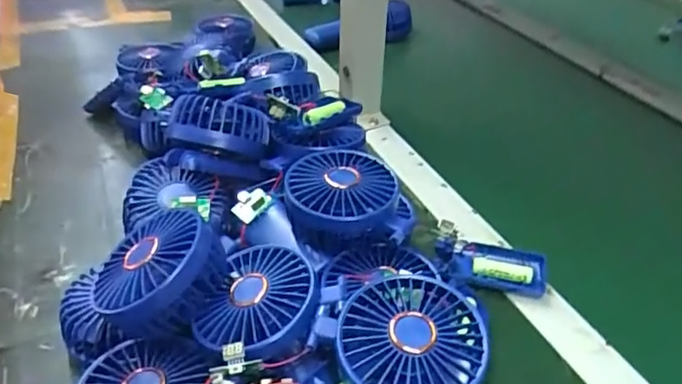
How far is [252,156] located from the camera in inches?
19.28

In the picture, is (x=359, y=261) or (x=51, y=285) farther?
(x=51, y=285)

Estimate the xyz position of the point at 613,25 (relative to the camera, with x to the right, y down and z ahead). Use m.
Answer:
(0.634, -0.386, 1.320)

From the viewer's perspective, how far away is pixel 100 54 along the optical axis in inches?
31.51

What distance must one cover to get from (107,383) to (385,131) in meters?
0.42

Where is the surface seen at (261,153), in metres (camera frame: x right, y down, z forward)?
(-0.069, -0.033, 0.493)

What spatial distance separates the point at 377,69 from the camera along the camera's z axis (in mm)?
698

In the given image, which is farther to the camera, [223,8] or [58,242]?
[223,8]

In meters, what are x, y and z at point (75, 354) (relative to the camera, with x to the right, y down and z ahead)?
(-0.188, 0.115, 0.403)

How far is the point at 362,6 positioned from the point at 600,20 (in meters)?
0.94

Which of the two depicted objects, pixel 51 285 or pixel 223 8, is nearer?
pixel 51 285

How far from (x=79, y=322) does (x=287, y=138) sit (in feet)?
0.72

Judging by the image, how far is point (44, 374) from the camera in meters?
0.43

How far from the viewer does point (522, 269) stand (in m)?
0.48

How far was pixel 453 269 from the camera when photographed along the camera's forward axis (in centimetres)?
48.7

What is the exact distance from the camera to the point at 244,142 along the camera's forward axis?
0.47 meters

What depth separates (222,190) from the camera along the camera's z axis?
471mm

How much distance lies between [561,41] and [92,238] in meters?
0.80

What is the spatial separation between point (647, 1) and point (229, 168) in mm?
1121

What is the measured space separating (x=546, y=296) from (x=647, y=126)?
1.869 feet

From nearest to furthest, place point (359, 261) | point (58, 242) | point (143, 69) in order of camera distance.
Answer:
point (359, 261) → point (58, 242) → point (143, 69)

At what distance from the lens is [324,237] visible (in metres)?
0.45

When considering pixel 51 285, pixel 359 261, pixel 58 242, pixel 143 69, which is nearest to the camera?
pixel 359 261
